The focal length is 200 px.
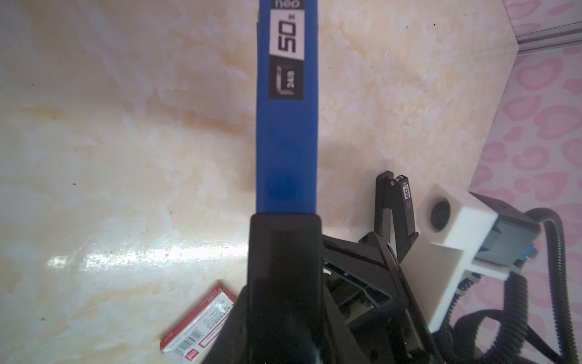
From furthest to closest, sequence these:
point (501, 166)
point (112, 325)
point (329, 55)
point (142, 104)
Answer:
point (501, 166) → point (329, 55) → point (112, 325) → point (142, 104)

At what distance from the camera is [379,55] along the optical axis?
0.831 feet

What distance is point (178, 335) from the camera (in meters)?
0.188

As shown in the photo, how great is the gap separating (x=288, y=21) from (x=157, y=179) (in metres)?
0.142

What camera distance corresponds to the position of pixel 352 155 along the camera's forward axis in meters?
0.271

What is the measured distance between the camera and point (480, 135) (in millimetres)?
491

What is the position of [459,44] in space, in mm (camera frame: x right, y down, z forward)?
(296, -217, 344)

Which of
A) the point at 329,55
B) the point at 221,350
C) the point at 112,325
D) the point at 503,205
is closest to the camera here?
the point at 221,350

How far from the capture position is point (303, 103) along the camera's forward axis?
7.5cm

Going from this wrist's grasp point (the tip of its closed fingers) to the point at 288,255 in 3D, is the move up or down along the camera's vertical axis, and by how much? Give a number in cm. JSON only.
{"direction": "up", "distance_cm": 2.7}

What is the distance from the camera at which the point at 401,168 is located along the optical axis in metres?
0.342

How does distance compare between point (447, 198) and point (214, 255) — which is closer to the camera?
point (447, 198)

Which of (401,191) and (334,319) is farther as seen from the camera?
(401,191)

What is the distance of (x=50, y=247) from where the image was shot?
0.448 feet

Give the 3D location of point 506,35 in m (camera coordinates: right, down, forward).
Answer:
(0.473, -0.290, 0.433)

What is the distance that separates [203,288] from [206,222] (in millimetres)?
65

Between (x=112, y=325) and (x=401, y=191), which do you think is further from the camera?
(x=401, y=191)

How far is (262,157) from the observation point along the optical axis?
73 mm

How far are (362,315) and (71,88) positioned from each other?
9.17 inches

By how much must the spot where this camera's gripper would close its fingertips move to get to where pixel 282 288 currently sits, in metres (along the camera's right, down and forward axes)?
(0.000, -0.017, -0.025)

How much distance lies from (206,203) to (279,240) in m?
0.134

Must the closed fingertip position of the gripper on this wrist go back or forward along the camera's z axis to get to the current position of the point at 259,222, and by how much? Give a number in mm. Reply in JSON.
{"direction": "back", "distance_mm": 24}

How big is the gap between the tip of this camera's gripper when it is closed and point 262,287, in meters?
0.032

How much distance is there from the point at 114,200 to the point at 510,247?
0.841 ft

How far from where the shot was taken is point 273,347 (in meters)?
0.068

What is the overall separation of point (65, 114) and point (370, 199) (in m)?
0.337

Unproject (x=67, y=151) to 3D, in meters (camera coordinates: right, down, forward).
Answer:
(-0.138, -0.018, 0.130)
